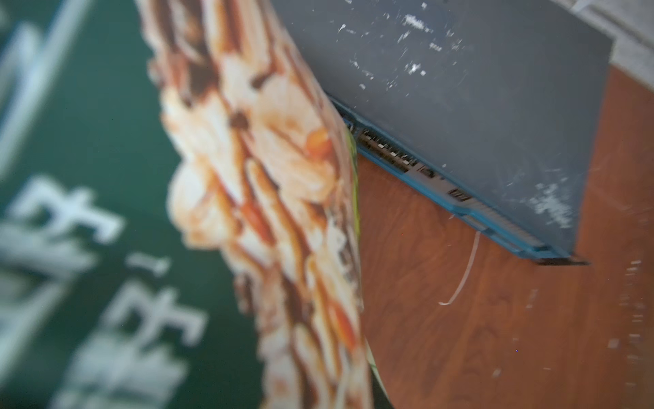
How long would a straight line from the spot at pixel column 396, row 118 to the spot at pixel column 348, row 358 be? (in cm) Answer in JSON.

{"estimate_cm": 19.3}

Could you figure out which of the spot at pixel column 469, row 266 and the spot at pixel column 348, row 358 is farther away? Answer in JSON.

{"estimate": "spot at pixel column 469, row 266"}

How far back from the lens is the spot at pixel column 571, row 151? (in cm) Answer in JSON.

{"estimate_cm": 22.6}

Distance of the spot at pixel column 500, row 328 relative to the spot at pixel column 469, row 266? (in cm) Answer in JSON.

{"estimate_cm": 5.8}

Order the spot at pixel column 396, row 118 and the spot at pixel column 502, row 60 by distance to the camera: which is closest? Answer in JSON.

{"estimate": "spot at pixel column 396, row 118"}

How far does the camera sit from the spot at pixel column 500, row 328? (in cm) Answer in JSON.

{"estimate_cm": 21.8}

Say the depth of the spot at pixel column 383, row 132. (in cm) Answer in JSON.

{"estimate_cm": 20.7}

